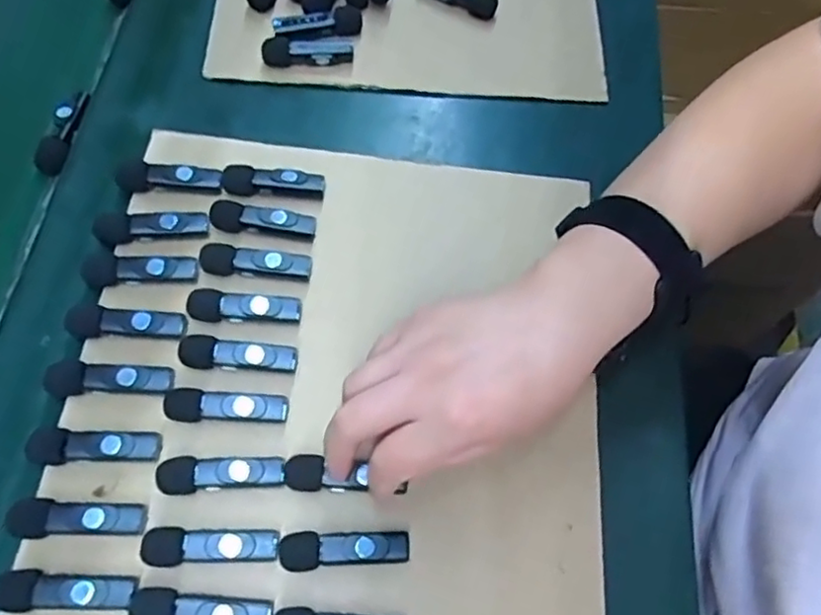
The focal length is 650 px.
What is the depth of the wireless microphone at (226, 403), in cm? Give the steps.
Edge pixels: (163, 405), (288, 406)
Actual size across the line of sight ≈ 6.8 cm
Apparent size = √((288 − 163)² + (406 − 405)²) = 125 px
Distance = focal length × actual size ÷ apparent size = 650 × 6.8 ÷ 125 = 35.4 cm
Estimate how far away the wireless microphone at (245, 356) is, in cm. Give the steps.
Edge pixels: (178, 351), (298, 356)
Actual size across the line of sight ≈ 6.8 cm
Apparent size = √((298 − 178)² + (356 − 351)²) = 120 px
Distance = focal length × actual size ÷ apparent size = 650 × 6.8 ÷ 120 = 36.8 cm
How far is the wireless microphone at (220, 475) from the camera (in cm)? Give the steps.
Edge pixels: (155, 475), (285, 475)
Actual size across the line of sight ≈ 6.8 cm
Apparent size = 285 − 155 = 130 px
Distance = focal length × actual size ÷ apparent size = 650 × 6.8 ÷ 130 = 34.0 cm
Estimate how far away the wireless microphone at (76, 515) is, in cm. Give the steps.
Edge pixels: (6, 518), (147, 518)
Actual size across the line of sight ≈ 7.1 cm
Apparent size = 147 − 6 = 141 px
Distance = focal length × actual size ÷ apparent size = 650 × 7.1 ÷ 141 = 32.7 cm
